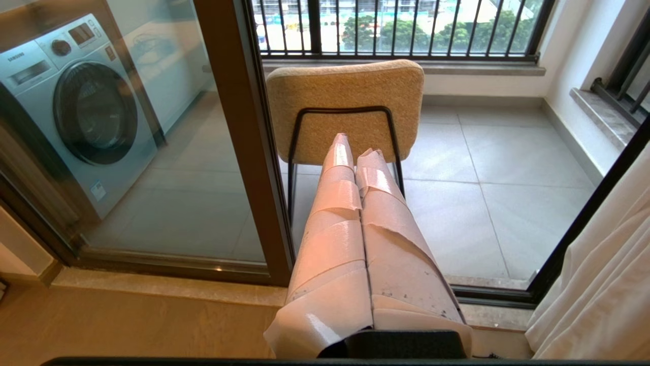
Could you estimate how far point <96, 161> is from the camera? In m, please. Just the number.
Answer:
1.06
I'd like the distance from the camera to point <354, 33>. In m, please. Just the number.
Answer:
2.35
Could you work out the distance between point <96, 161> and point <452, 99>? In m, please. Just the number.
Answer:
2.25
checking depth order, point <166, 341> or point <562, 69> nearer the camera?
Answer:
point <166, 341>
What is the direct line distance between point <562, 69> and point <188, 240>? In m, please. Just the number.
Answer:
2.39
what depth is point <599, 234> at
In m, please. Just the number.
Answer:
0.76
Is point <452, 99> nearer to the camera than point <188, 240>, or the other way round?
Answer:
point <188, 240>
